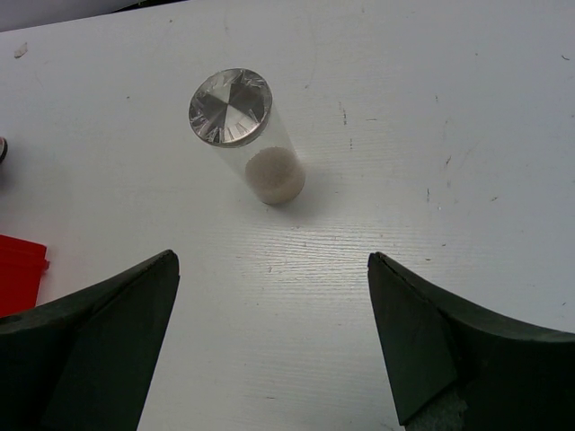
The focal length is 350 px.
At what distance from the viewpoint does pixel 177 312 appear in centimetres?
39.8

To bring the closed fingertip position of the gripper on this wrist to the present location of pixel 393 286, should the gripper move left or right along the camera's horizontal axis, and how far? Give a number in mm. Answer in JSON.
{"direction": "right", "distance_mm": 41}

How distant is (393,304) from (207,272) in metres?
0.316

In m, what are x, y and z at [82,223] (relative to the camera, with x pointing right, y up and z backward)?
(-0.274, -0.003, -0.464)

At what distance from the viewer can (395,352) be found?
11.4 centimetres

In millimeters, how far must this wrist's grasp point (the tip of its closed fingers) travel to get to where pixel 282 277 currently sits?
237

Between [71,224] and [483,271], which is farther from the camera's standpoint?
[71,224]

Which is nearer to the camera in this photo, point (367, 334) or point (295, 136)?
point (367, 334)

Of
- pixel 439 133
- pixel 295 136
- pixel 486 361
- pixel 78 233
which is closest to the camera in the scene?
pixel 486 361

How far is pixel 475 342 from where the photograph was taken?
6.6 cm

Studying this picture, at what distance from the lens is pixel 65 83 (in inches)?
21.57

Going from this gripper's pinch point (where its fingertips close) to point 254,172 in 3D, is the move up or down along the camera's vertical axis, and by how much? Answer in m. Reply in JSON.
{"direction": "up", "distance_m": 0.061}

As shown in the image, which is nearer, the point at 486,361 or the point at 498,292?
the point at 486,361

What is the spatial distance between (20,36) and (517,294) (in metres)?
0.836

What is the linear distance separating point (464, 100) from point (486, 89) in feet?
0.088

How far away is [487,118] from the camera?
0.379 m

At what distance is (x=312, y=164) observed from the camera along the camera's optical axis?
0.411 metres

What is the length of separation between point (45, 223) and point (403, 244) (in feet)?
1.537

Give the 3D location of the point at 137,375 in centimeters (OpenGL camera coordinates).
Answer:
(-4.8, -4.9, -11.0)

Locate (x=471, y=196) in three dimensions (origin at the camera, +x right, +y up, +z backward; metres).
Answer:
(0.189, 0.025, -0.360)

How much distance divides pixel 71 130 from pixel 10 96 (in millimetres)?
161

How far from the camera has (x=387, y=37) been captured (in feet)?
1.435

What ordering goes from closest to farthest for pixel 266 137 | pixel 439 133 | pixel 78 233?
pixel 266 137 < pixel 439 133 < pixel 78 233

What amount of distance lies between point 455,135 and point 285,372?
31.0 centimetres

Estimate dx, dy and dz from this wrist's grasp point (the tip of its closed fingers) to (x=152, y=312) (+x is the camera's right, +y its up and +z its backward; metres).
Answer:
(-0.041, -0.015, 0.028)

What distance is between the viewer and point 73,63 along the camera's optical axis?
0.557m

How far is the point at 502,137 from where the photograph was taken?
1.212 ft
